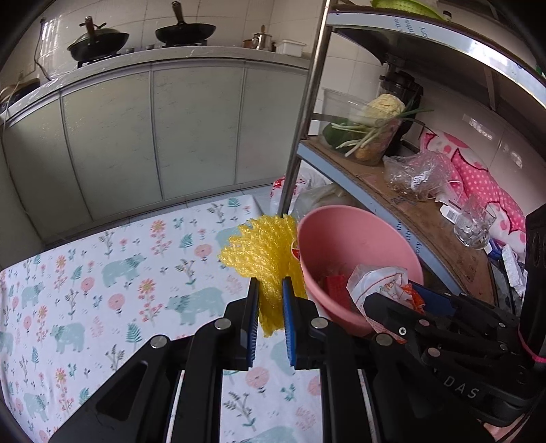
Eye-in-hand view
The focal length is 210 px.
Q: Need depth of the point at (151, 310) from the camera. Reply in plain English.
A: 19.3 cm or so.
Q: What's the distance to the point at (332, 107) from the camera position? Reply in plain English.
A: Looks like 42.9 cm.
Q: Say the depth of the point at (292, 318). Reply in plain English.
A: The point at (292, 318) sits about 8.3 cm away.
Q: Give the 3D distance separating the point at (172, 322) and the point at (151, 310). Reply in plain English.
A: 2.9 cm or so.
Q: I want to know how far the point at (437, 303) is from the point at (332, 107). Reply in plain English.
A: It's about 47.2 cm.
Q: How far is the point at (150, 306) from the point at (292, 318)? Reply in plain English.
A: Looks like 18.8 cm.
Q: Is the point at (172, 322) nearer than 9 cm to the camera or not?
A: No.
